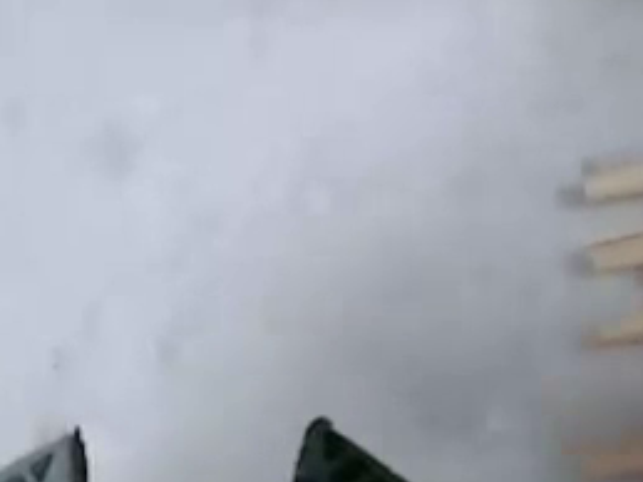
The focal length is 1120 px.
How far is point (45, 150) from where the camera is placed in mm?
221

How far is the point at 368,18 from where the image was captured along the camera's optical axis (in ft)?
0.72

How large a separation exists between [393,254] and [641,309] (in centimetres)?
3.9

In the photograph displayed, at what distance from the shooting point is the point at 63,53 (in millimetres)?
234

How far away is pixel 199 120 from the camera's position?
0.22m

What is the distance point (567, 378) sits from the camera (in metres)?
0.17

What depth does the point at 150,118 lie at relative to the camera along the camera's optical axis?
0.22 meters

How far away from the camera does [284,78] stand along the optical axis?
21.7 cm

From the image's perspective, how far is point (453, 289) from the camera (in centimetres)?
18.7

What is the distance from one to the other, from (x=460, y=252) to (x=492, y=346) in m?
0.02

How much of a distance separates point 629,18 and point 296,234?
0.07m

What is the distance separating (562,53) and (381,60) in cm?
3.2

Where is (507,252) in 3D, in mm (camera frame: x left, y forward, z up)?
(-30, 188, -2)

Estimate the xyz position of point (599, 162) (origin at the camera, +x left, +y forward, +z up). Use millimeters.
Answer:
(-45, 193, 13)

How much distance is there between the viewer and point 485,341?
0.594 ft

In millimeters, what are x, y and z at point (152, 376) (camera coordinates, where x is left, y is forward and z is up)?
(29, 190, -23)

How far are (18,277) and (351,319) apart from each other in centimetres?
6.5

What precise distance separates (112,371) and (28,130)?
0.06m
